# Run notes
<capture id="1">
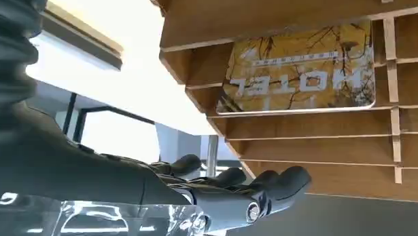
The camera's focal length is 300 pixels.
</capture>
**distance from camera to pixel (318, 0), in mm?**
102

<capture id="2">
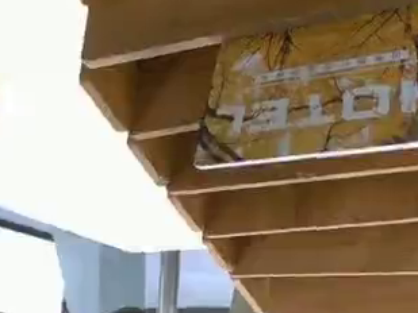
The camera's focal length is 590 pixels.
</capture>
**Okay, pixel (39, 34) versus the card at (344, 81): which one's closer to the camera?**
card at (344, 81)

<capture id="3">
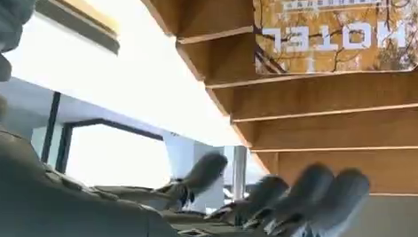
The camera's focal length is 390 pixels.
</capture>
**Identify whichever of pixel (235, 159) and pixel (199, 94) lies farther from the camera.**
pixel (235, 159)

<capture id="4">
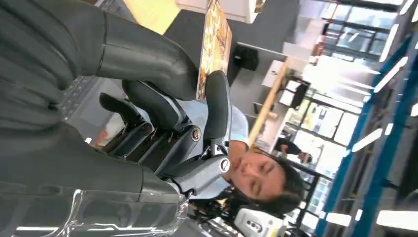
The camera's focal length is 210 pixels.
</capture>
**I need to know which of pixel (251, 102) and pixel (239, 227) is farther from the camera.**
pixel (251, 102)

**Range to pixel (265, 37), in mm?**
2721

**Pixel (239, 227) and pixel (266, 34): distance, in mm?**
2252

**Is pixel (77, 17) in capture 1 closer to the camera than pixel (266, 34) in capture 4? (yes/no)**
yes

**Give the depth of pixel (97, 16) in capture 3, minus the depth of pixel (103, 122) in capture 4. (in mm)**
-286

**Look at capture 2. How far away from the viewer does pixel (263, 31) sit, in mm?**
131

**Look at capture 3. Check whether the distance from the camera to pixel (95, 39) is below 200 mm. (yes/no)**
no

